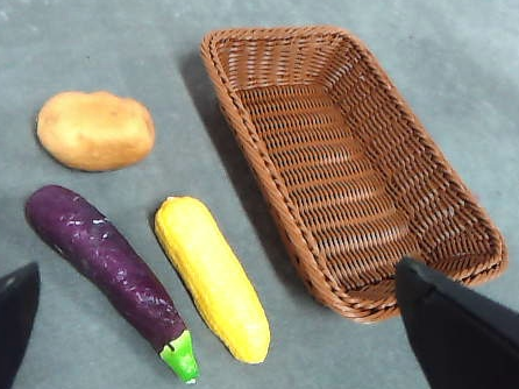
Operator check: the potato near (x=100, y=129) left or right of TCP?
left
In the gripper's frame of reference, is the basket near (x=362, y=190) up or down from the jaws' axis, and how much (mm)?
down 123 mm
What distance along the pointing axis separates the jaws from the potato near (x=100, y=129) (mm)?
271 mm
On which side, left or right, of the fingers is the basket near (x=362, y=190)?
right
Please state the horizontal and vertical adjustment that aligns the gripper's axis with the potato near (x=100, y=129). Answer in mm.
left 90 mm; down 39 mm
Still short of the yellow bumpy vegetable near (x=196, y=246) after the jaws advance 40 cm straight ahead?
nope
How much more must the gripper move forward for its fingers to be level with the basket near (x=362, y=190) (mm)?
353 mm
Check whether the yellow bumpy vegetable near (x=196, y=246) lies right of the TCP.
nope
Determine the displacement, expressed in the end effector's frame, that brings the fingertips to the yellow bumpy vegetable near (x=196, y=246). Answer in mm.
left 17 mm; down 113 mm; forward 224 mm
